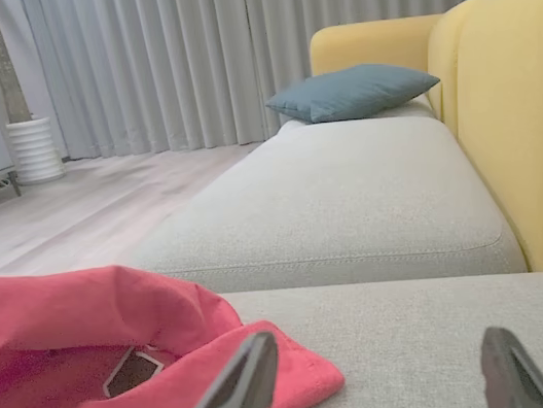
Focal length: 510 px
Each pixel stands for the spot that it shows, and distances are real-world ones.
Euclidean the spot at pixel 422,28–the spot at pixel 46,360: 9 feet
Euclidean the spot at pixel 278,103–the spot at pixel 170,267: 4 feet
Euclidean the spot at pixel 465,115–the spot at pixel 331,135: 1 foot
camera depth of the spot at pixel 170,267: 2 feet
distance camera to the spot at pixel 278,103: 6 feet
the spot at pixel 331,135 depth: 4 feet
